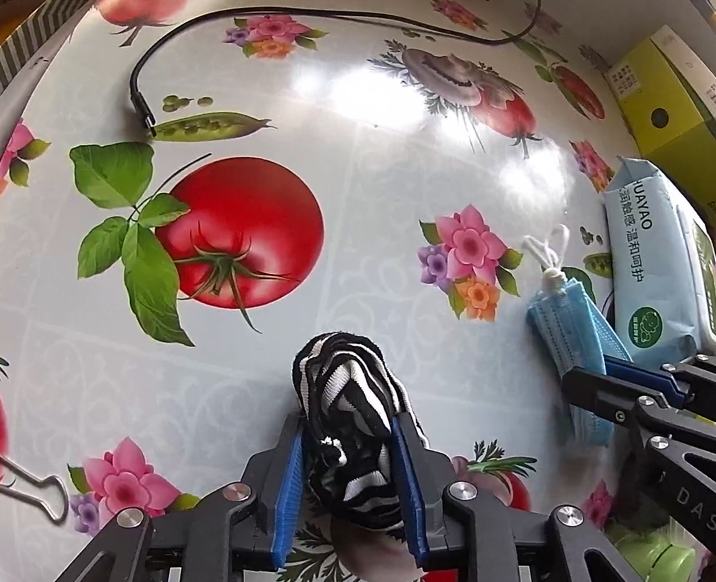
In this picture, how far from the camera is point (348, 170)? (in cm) 15.8 cm
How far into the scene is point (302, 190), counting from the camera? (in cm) 14.9 cm
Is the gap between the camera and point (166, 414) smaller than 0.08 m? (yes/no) No
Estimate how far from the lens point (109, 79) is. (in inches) 5.2 in
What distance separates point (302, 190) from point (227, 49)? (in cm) 10.9 cm
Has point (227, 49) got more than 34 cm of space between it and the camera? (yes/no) No
